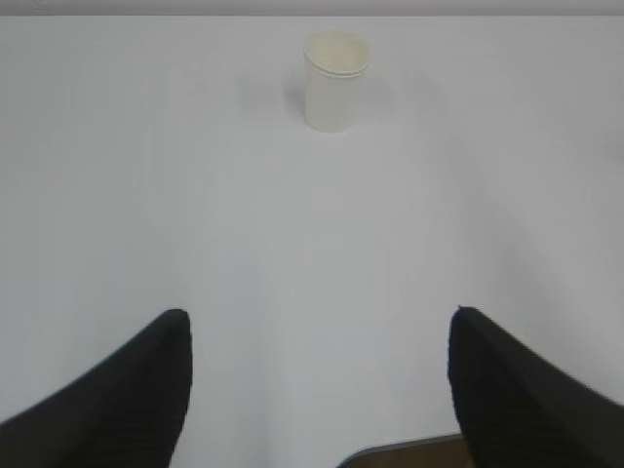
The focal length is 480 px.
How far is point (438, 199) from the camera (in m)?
0.49
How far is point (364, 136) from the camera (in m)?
0.54
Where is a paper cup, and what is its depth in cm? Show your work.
Position in the image: (336, 56)
Edge pixels: (336, 32), (336, 132)
Size in pixels = 132 - 32 = 100 px
Physical size ≈ 10.2 cm
Distance = focal length * physical size / size in pixels = 480 * 10.2 / 100 = 49.0 cm
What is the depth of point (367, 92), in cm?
58.7
